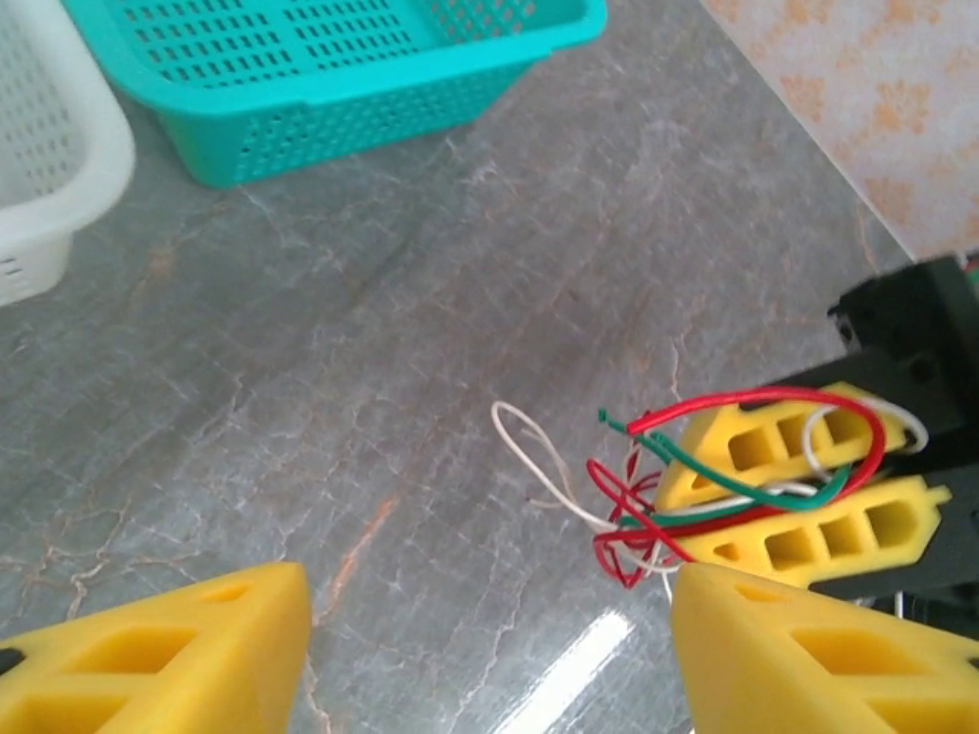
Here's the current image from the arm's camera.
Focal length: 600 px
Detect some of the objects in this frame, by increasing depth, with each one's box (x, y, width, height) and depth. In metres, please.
white plastic basket: [0, 0, 135, 306], 0.224 m
teal plastic basket: [63, 0, 543, 187], 0.230 m

